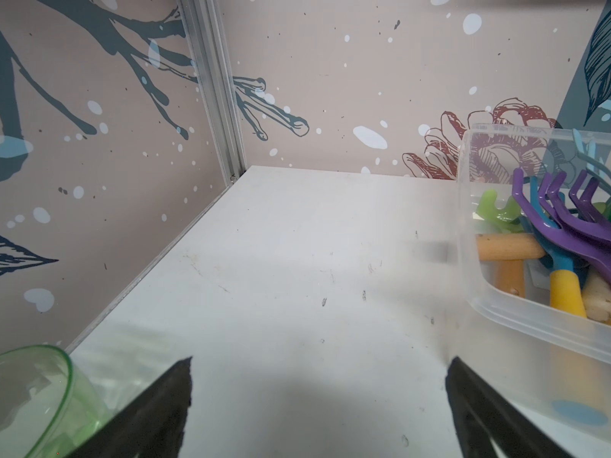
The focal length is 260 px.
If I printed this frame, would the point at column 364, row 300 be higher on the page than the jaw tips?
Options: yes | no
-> yes
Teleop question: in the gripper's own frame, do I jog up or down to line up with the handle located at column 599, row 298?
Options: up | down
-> down
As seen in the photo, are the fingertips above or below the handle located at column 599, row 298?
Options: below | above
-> below
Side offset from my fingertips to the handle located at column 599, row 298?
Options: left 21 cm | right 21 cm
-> right 21 cm
